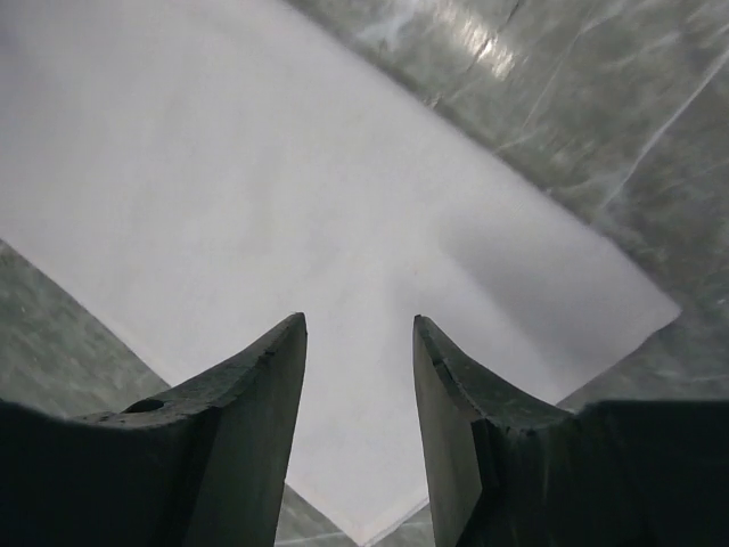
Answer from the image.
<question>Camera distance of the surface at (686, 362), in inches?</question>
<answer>7.5 in, roughly.</answer>
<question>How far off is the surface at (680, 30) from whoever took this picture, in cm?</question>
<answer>15.7 cm, roughly.</answer>
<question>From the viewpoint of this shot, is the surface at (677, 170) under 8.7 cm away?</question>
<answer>No</answer>
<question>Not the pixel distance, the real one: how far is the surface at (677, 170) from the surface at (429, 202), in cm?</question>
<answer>About 9.8 cm, straight-line.</answer>
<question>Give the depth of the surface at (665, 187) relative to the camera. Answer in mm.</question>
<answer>About 173 mm.</answer>
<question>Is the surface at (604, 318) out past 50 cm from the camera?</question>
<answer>No</answer>
